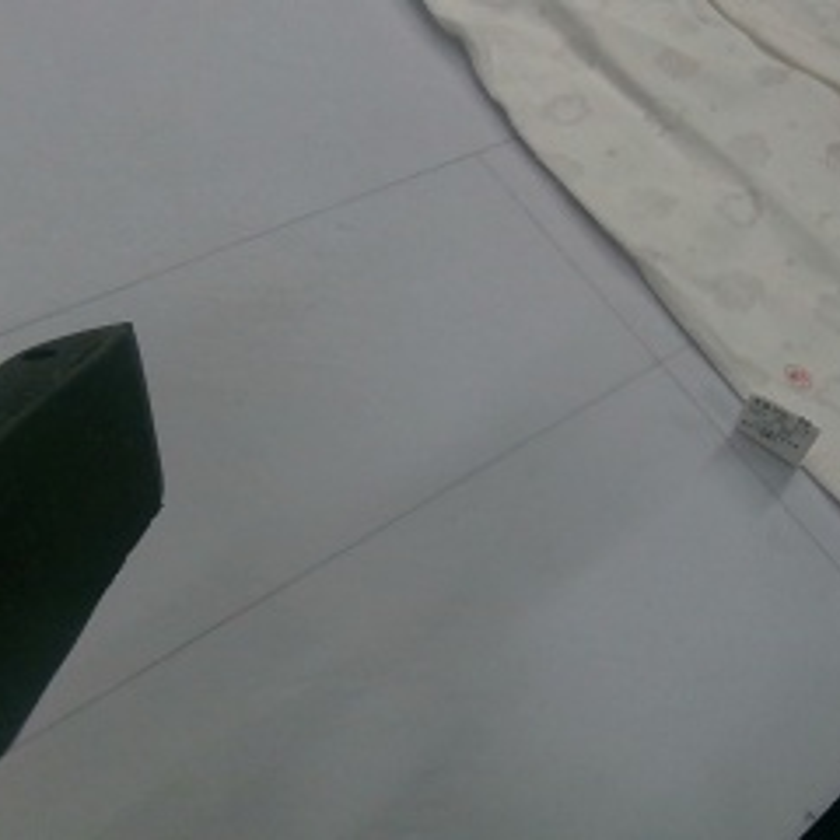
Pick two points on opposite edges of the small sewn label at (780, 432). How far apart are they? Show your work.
Physical span: about 2.0 cm
Opposite edges: (738, 411), (810, 447)
Span in pixels = sqrt((810 - 738)^2 + (447 - 411)^2) = 80 px
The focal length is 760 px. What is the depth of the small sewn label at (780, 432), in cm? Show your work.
Depth = focal length * physical span / span in pixels = 760 * 2.0 / 80 = 19.0 cm
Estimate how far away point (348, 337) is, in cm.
20.4
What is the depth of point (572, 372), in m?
0.211
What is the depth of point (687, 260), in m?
0.234
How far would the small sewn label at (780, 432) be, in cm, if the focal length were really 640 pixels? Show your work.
Depth = focal length * physical span / span in pixels = 640 * 2.0 / 80 = 16.0 cm
